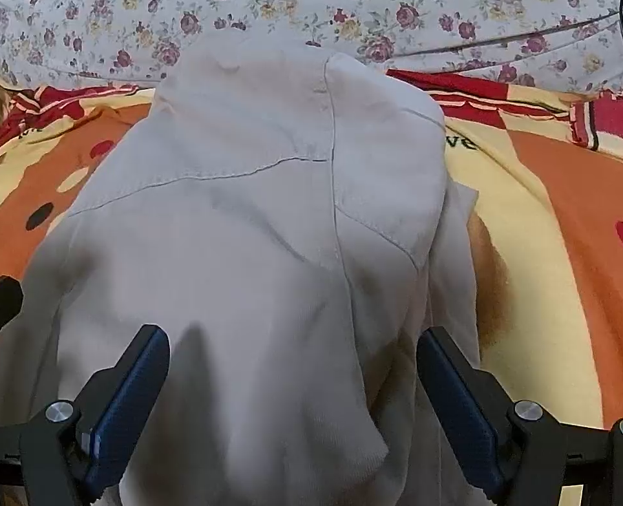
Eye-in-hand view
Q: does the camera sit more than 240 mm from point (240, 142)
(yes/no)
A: No.
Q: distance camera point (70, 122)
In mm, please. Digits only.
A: 421
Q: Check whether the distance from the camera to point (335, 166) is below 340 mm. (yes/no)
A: Yes.
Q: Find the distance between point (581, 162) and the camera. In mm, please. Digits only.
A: 286
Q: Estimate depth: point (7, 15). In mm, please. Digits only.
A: 447
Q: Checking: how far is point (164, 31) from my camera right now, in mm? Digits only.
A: 424
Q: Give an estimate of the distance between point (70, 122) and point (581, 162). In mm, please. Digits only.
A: 569
